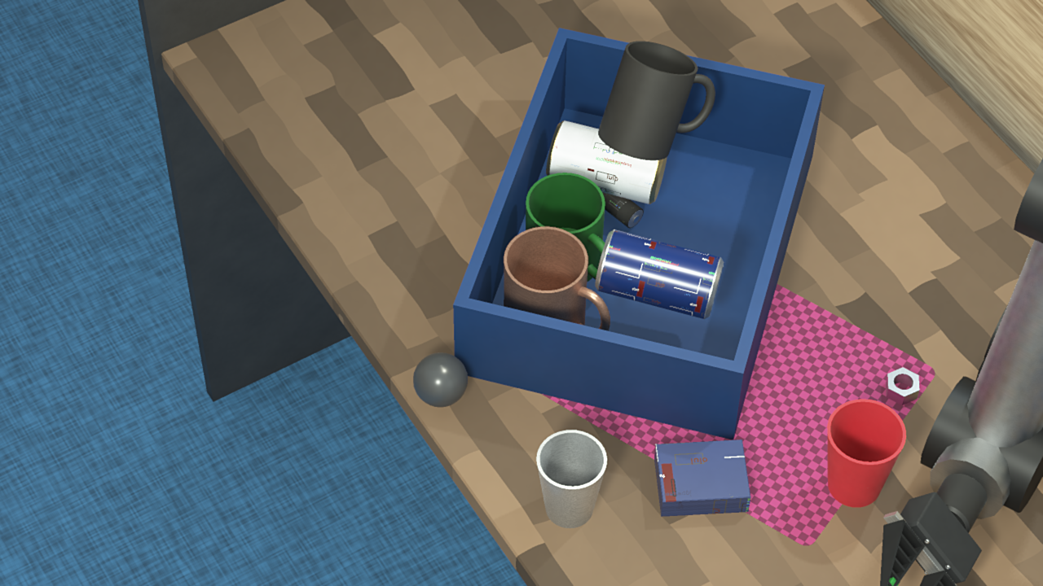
A string stretched from the battery at (623,210) to the cup at (570,476) would measure 0.3 meters.
Going straight from the mug at (651,101) to the point at (248,352) covers 1.0 meters.
The camera sees the mug at (651,101) at a depth of 2.4 meters.
The estimated depth of the battery at (623,210) from the camera is 2.5 meters.
In the real scene, the point at (630,165) and the point at (651,347) are separated by 0.3 meters, point to point.
In this image, the depth of the point at (693,500) is roughly 2.3 meters.
